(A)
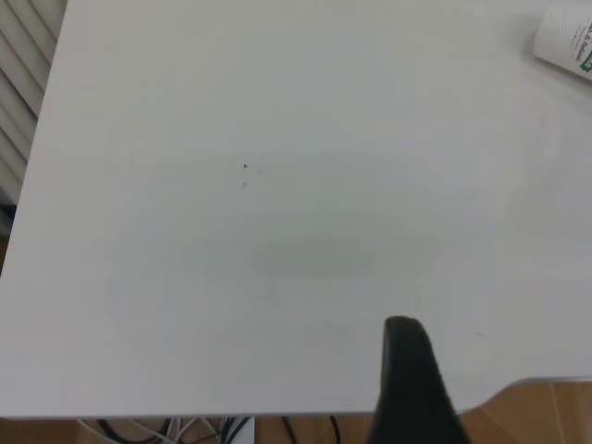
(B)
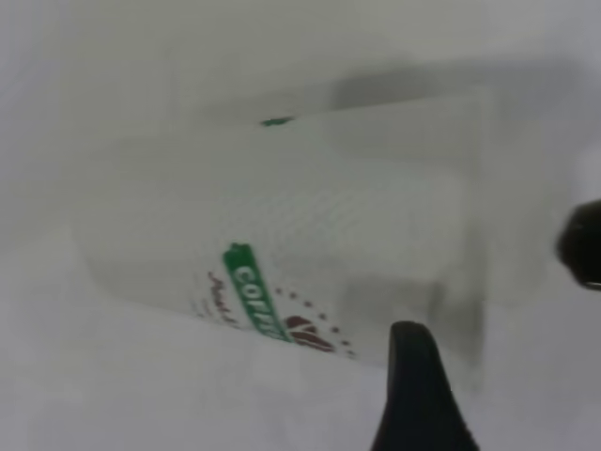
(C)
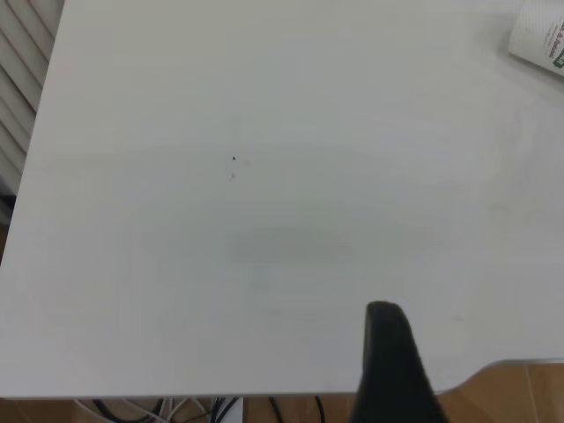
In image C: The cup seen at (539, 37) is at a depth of 536 millimetres.
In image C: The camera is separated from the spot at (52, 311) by 501 millimetres.
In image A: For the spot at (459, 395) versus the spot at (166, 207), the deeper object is the spot at (166, 207).
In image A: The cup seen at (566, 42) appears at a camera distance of 537 millimetres.
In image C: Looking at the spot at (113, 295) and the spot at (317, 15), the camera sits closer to the spot at (113, 295).
